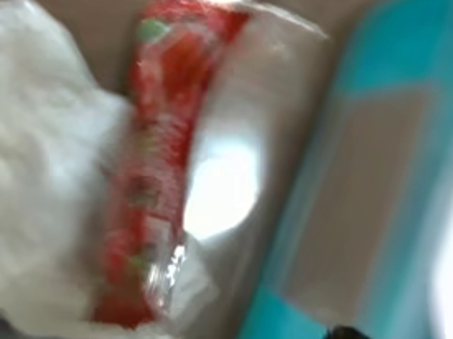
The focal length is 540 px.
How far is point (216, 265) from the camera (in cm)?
22.8
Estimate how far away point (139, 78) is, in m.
0.209
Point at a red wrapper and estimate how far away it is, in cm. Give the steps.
Location: (190, 27)
Opposite edges: (112, 323), (199, 1)
Size in the image = sqrt((199 - 112)^2 + (323 - 1)^2) = 334 px
Real size ≈ 13.3 cm
Distance = focal length * real size / size in the image = 540 * 13.3 / 334 = 21.5 cm
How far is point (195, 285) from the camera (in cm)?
22.3
